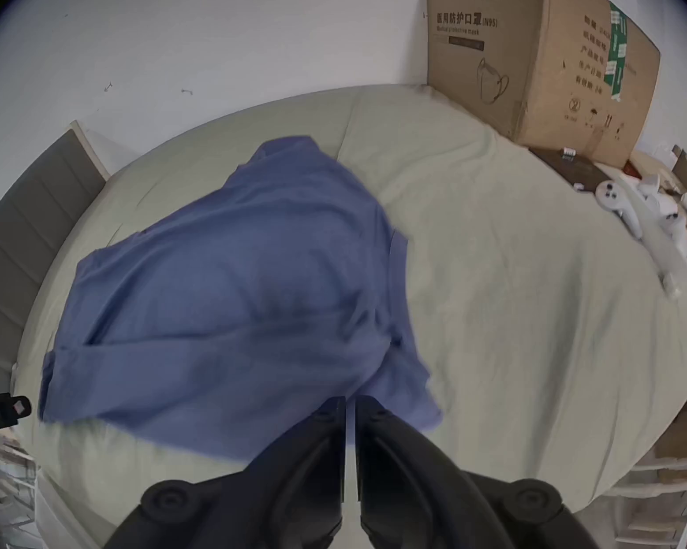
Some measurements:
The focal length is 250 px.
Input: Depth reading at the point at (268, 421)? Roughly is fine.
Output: 165mm
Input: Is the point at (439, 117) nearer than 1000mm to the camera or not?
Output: Yep
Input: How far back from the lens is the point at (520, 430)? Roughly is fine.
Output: 145mm
